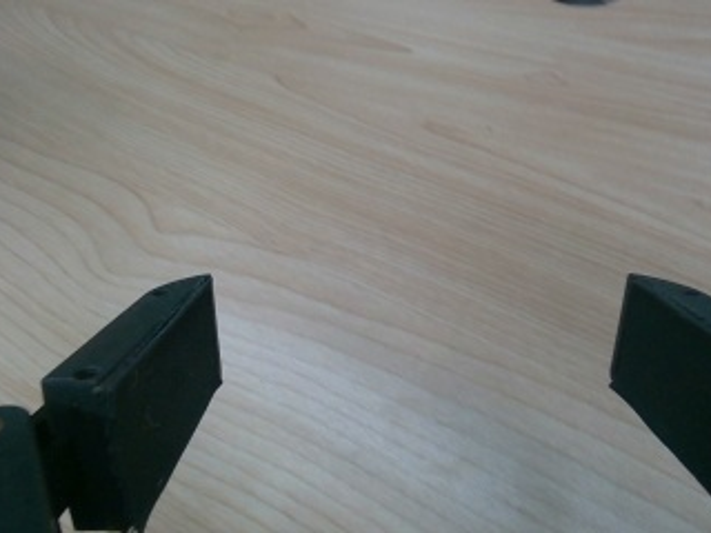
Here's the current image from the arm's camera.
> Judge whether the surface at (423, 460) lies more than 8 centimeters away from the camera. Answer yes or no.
Yes.
